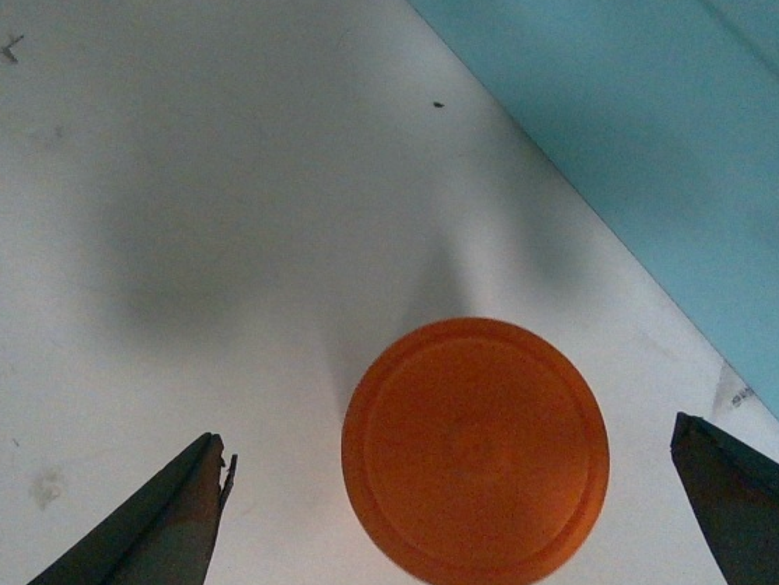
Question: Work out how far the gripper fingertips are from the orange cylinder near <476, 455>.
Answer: 1.3 centimeters

